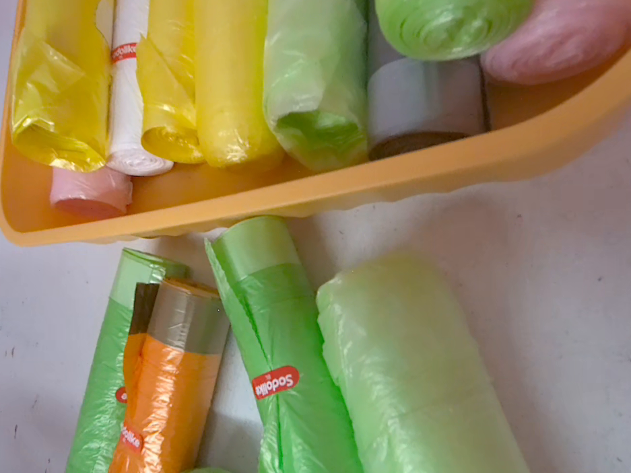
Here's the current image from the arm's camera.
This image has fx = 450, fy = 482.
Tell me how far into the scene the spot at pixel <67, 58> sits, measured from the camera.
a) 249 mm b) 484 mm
a
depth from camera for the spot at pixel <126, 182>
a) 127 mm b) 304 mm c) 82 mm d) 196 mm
b
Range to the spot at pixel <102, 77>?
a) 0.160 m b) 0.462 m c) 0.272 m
c
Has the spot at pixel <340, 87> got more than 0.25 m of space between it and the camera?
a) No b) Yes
a
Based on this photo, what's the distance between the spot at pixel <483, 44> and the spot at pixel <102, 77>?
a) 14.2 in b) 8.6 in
b
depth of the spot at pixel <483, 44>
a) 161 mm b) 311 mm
a
